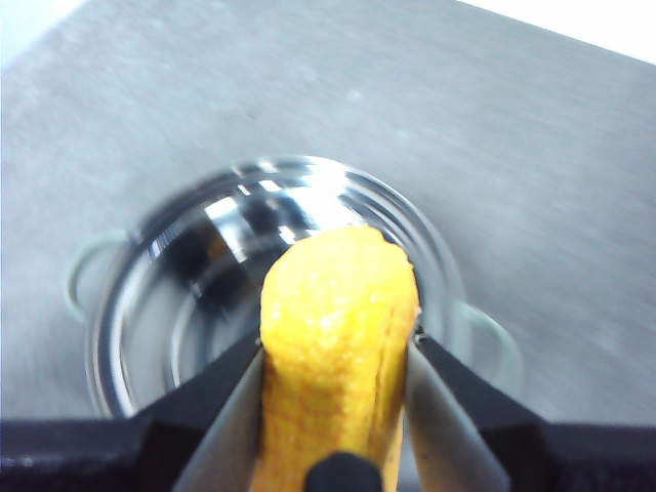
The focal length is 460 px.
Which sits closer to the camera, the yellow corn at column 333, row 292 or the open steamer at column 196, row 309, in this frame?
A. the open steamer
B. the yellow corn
B.
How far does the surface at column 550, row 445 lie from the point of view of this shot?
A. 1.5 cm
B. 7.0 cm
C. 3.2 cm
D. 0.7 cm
B.
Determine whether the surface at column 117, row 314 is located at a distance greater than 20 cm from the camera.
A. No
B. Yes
B.
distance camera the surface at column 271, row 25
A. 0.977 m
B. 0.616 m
B.
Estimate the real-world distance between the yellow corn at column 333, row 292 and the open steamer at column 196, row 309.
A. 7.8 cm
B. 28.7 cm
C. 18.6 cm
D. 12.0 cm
B.
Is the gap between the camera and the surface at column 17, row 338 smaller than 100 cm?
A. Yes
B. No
A.
